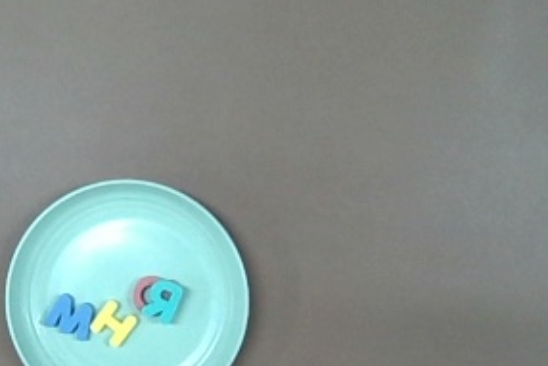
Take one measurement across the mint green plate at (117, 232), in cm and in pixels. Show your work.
True span ~ 19.9 cm
Edges: (6, 300), (248, 300)
Apparent span = 248 - 6 = 242 px
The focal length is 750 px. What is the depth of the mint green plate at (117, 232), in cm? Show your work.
Distance = focal length * true span / apparent span = 750 * 19.9 / 242 = 61.7 cm
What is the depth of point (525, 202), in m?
0.61
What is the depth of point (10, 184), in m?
0.63
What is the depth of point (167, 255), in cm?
62.0
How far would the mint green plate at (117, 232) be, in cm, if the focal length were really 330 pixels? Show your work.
Distance = focal length * true span / apparent span = 330 * 19.9 / 242 = 27.1 cm
